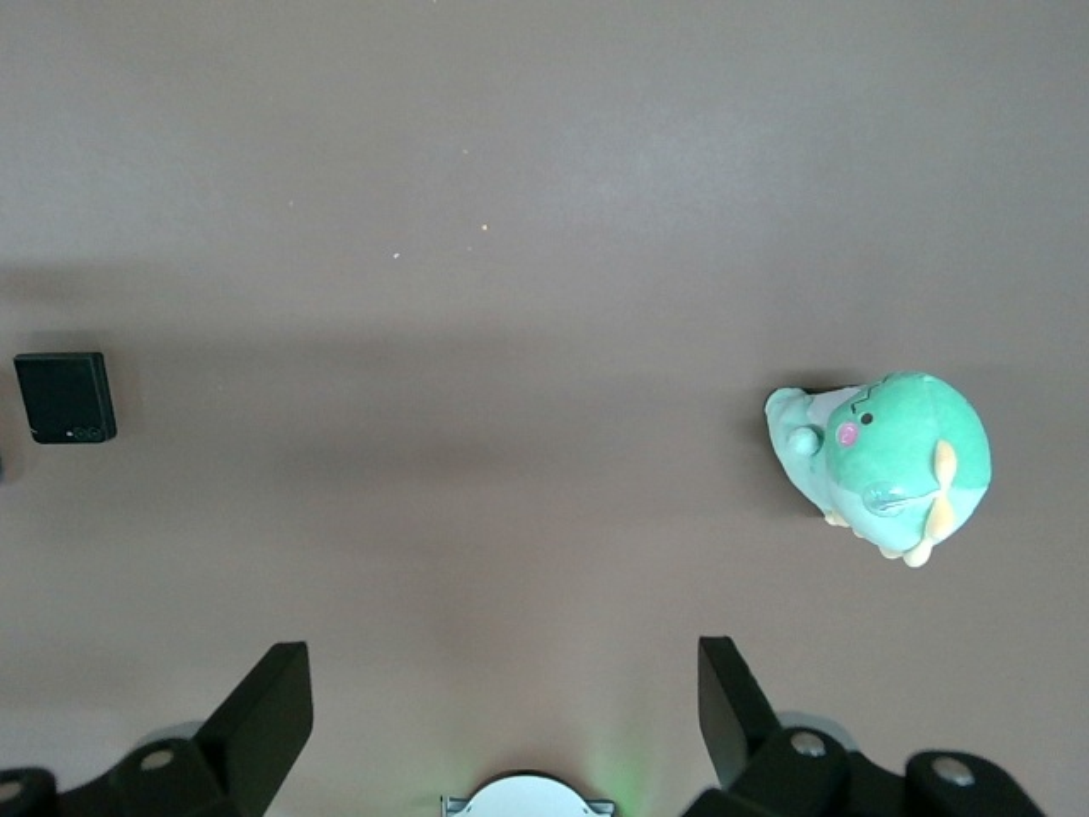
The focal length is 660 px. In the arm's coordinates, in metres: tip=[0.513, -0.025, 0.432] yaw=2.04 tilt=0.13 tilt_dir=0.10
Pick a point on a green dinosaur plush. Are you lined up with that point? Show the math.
Green dinosaur plush: pixel (883, 463)
Going straight down, the gripper lands at: (555, 361)
Gap right in the image ≈ 0.219 m
Gap up in the image ≈ -0.041 m
Image right, in the arm's axes = (cos(yaw), sin(yaw)) = (cos(2.04), sin(2.04)) = (-0.452, 0.892)
Image up, in the arm's axes = (-sin(yaw), cos(yaw)) = (-0.892, -0.452)
Move = gap right * image right + gap up * image up = 0.219 * (-0.452, 0.892) + (-0.041) * (-0.892, -0.452) = (-0.062, 0.214) m
New position = tip + move = (0.513, -0.025) + (-0.062, 0.214) = (0.451, 0.189) m
Distance to move = sqrt((-0.062)^2 + 0.214^2) = 0.223 m
Lined up (within 0.02 m)? 0.223 >= 0.02, so no
